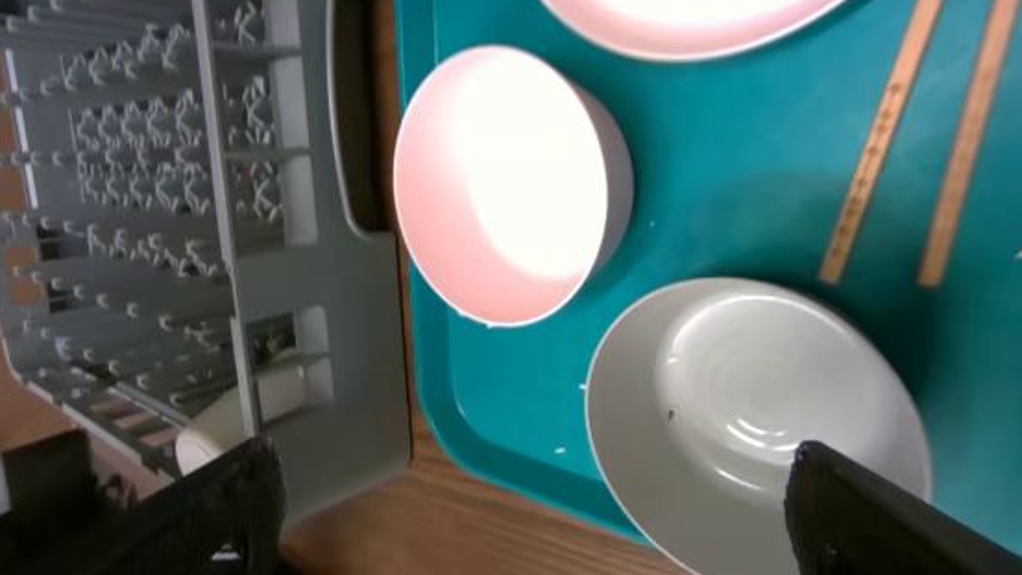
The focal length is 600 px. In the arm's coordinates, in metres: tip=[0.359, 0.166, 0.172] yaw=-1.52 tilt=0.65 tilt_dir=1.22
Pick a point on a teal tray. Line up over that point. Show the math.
Teal tray: at (1004, 344)
Going straight down, the gripper lands at: (769, 287)
Error right in the picture ≈ 0.070 m
Error up in the picture ≈ -0.015 m
Picture right, in the arm's axes = (cos(yaw), sin(yaw)) = (cos(-1.52), sin(-1.52)) = (0.051, -0.999)
Picture up, in the arm's axes = (-sin(yaw), cos(yaw)) = (0.999, 0.051)
Move = error right × picture right + error up × picture up = 0.070 × (0.051, -0.999) + (-0.015) × (0.999, 0.051) = (-0.011, -0.071) m
Goal = tip + move = (0.359, 0.166) + (-0.011, -0.071) = (0.348, 0.095) m
Length of the move = √((-0.011)² + (-0.071)²) = 0.072 m
Lined up before moving (within 0.02 m)? 0.072 ≥ 0.02, so no
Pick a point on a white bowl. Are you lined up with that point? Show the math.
White bowl: at (736, 374)
Going straight down, the gripper lands at: (769, 287)
Error right in the picture ≈ -0.017 m
Error up in the picture ≈ -0.045 m
Picture right, in the arm's axes = (cos(yaw), sin(yaw)) = (cos(-1.52), sin(-1.52)) = (0.051, -0.999)
Picture up, in the arm's axes = (-sin(yaw), cos(yaw)) = (0.999, 0.051)
Move = error right × picture right + error up × picture up = -0.017 × (0.051, -0.999) + (-0.045) × (0.999, 0.051) = (-0.046, 0.015) m
Goal = tip + move = (0.359, 0.166) + (-0.046, 0.015) = (0.313, 0.181) m
Length of the move = √((-0.046)² + 0.015²) = 0.048 m
Lined up (within 0.02 m)? 0.048 ≥ 0.02, so no
